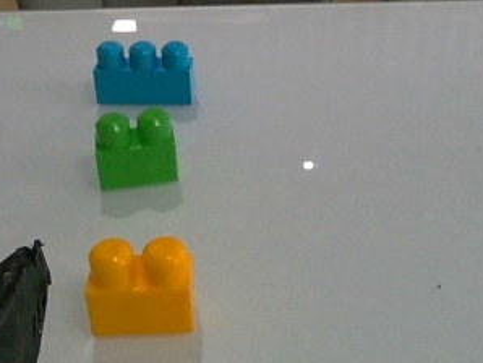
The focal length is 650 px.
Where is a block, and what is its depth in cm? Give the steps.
Location: (138, 294)
Endpoints: (86, 288), (191, 284)
Apparent span = sqrt((191 - 86)^2 + (288 - 284)^2) = 105 px
Physical span: about 6.2 cm
Depth = focal length * physical span / apparent span = 650 * 6.2 / 105 = 38.4 cm
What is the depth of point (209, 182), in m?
0.538
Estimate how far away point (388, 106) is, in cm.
64.0
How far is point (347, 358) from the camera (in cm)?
38.6
